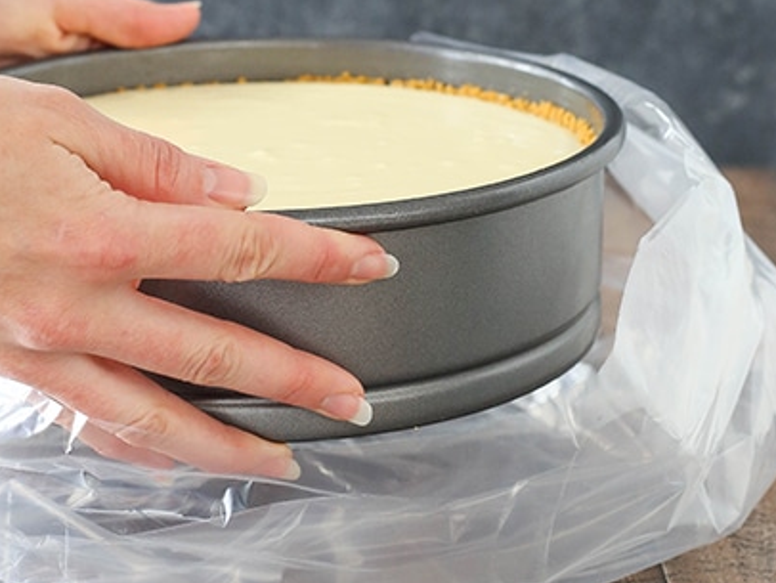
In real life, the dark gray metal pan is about eight inches long.
